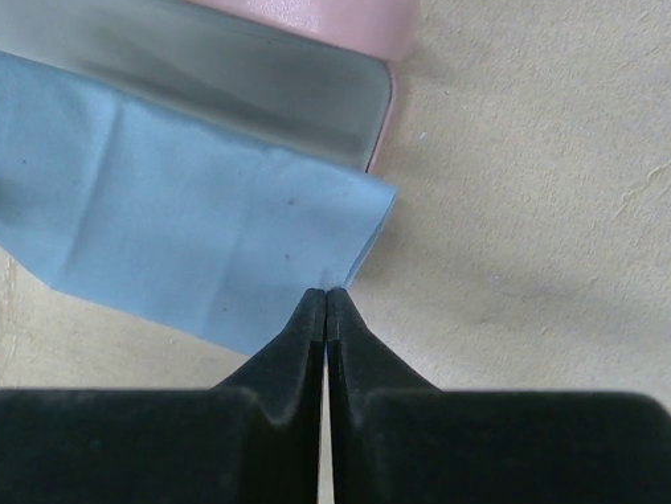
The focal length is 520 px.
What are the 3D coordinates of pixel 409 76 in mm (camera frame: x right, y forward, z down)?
(24, 170, -58)

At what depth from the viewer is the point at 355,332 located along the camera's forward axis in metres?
0.108

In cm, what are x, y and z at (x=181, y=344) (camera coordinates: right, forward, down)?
(-6.1, 20.7, 3.7)

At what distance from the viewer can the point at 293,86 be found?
0.572 feet

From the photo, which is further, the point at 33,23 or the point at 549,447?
the point at 33,23

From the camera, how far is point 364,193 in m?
0.149

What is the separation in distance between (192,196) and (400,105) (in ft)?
0.245

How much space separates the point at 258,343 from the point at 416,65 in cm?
10.2

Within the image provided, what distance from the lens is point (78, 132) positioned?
0.144m

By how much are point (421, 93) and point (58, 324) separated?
0.558 ft

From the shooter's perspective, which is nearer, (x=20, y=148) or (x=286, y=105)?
(x=20, y=148)

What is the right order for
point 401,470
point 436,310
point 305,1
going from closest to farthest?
1. point 401,470
2. point 305,1
3. point 436,310

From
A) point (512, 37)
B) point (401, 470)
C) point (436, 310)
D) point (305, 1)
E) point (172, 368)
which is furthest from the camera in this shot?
point (172, 368)

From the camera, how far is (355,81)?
0.171 m

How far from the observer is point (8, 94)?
14.0cm

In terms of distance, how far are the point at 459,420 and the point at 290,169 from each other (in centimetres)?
12.6

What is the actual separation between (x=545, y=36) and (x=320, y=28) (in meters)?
0.102

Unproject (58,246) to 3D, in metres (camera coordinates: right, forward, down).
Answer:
(-0.080, 0.149, -0.002)

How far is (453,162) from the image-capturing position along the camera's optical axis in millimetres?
176

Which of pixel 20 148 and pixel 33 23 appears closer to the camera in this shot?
pixel 20 148

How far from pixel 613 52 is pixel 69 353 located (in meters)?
0.231

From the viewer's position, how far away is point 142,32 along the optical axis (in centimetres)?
17.6

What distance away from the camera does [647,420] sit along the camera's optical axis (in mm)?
34
